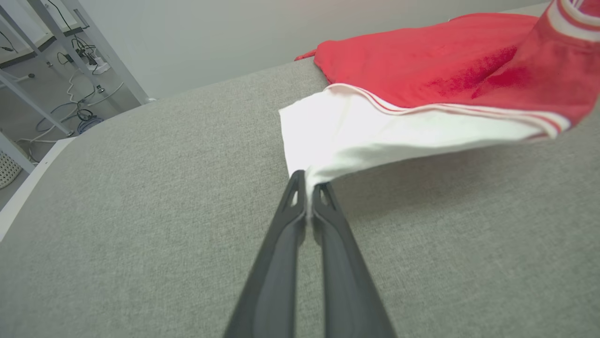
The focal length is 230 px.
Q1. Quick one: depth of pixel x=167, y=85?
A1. 0.55 meters

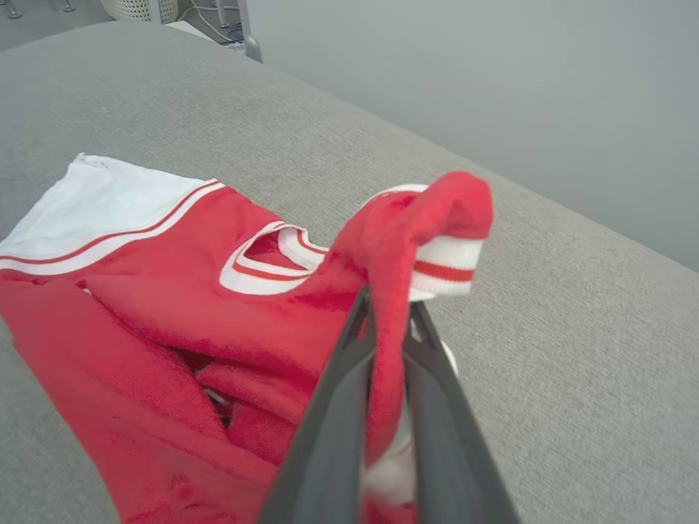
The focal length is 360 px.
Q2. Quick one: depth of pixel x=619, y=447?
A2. 0.20 meters

